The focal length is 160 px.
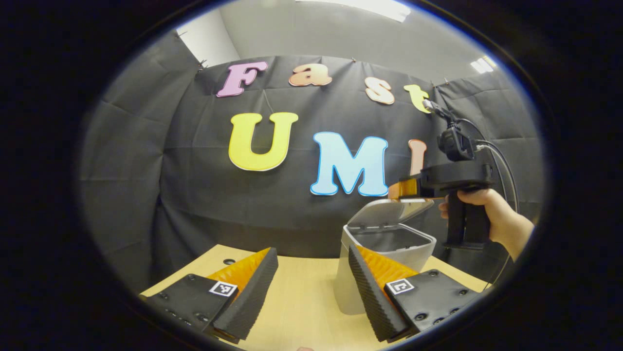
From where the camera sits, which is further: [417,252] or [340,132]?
[340,132]

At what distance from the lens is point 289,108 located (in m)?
0.723

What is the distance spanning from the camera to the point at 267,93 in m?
0.712

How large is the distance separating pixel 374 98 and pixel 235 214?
103.1 centimetres

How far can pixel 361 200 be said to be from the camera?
709 mm

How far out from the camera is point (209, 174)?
68.8 cm

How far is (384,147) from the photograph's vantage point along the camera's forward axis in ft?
2.343

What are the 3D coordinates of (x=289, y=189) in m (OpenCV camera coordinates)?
(-0.102, 0.046, 0.721)

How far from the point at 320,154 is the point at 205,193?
2.110ft

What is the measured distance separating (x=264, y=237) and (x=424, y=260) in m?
0.701

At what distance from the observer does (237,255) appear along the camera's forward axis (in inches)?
26.53

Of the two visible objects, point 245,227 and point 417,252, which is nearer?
point 417,252

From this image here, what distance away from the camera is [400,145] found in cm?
74.3

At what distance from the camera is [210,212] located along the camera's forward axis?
692 millimetres

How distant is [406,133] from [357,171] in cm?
43.6

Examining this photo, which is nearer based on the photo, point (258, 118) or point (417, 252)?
point (417, 252)

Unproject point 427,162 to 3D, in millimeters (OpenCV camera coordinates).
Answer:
(723, -128, 765)

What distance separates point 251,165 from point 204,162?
289mm

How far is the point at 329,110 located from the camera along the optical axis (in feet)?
2.331

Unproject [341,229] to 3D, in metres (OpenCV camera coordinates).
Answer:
(0.155, 0.280, 0.737)

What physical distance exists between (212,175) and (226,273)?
76.0 centimetres
